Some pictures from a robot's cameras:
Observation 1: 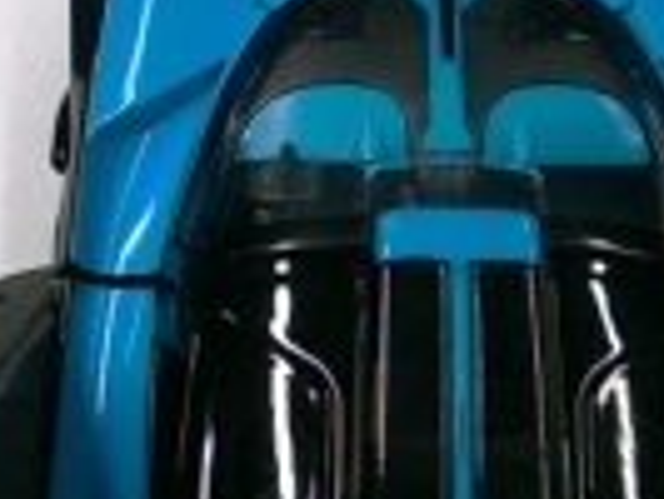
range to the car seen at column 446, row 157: 8.0 cm
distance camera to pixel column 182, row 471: 7.5 cm
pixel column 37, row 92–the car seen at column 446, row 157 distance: 6.2 cm
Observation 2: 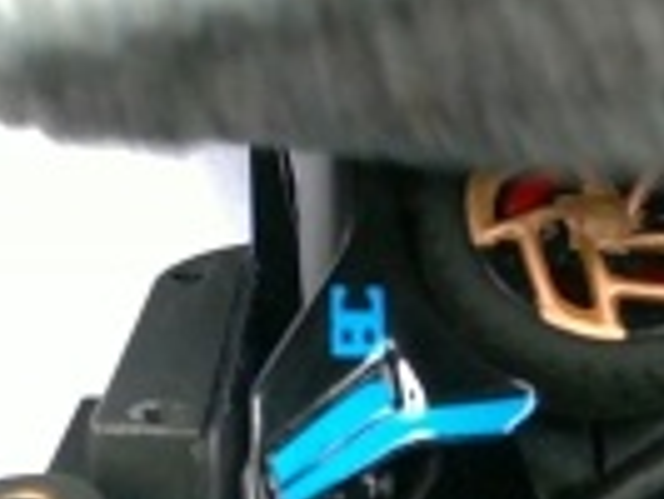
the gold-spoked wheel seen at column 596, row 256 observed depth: 7.1 cm
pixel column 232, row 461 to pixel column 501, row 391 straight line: 1.9 cm
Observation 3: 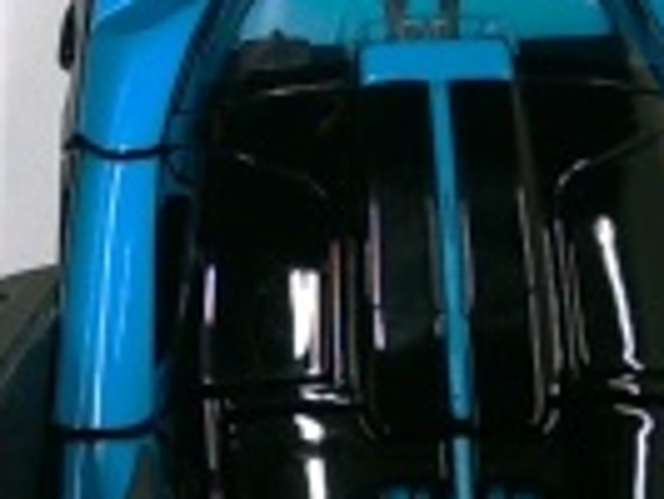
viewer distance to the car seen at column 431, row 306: 7.1 cm
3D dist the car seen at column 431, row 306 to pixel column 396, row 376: 0.5 cm
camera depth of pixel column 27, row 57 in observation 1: 12.5 cm
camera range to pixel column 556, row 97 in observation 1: 8.2 cm
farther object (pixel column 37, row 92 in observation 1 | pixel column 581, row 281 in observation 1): pixel column 37, row 92 in observation 1
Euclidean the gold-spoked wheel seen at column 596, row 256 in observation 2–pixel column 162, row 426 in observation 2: 3.0 cm
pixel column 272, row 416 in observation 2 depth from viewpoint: 7.4 cm
